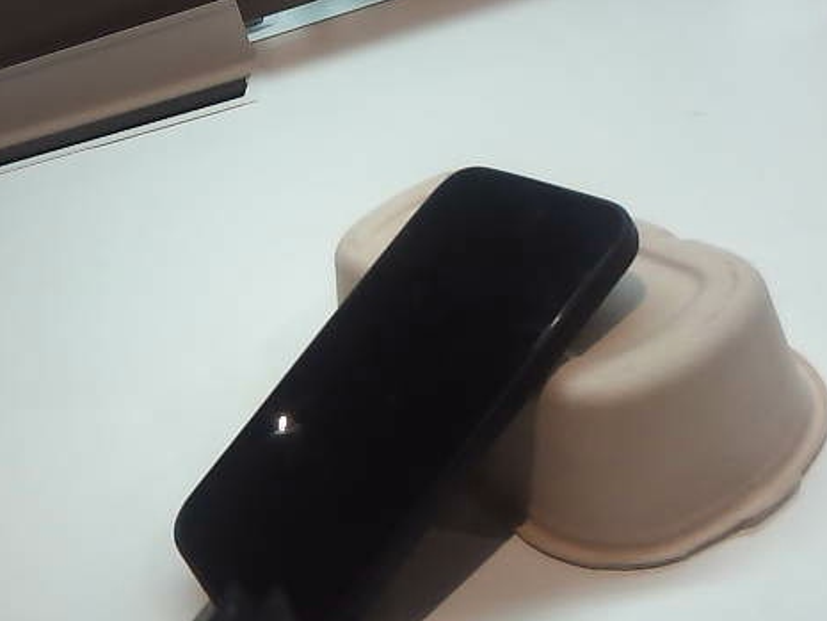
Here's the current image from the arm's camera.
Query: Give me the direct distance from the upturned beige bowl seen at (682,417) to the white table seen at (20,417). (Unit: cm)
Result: Just about 28.8 centimeters.
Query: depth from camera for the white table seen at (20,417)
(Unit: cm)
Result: The white table seen at (20,417) sits about 37.7 centimeters away.
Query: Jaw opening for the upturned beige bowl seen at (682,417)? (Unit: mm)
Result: 74 millimeters
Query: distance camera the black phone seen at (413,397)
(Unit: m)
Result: I'd say 0.232 meters.
